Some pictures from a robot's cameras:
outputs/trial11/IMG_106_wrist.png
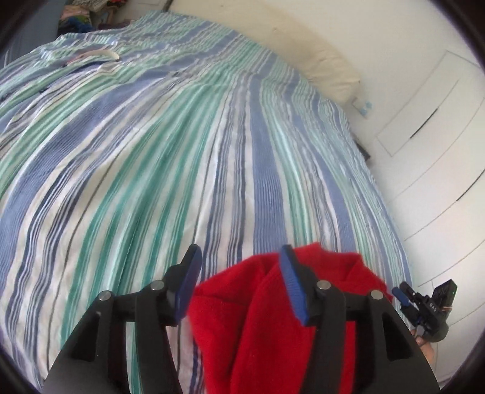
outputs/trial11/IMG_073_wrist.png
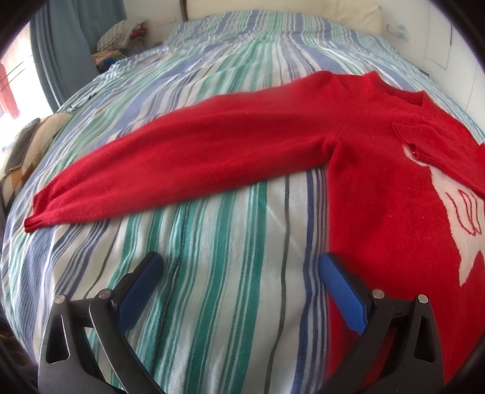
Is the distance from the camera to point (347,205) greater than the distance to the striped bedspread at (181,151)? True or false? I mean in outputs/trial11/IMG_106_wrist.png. True.
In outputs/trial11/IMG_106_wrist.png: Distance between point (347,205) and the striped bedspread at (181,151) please Roughly 39.1 centimeters.
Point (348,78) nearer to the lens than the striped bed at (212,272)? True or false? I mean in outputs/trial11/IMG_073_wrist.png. False.
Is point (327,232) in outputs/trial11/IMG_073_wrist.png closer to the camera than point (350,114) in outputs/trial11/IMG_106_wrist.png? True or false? True.
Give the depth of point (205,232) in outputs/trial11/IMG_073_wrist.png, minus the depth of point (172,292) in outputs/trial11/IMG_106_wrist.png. 3.1 centimeters.
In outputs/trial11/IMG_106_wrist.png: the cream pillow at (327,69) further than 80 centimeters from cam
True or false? True.
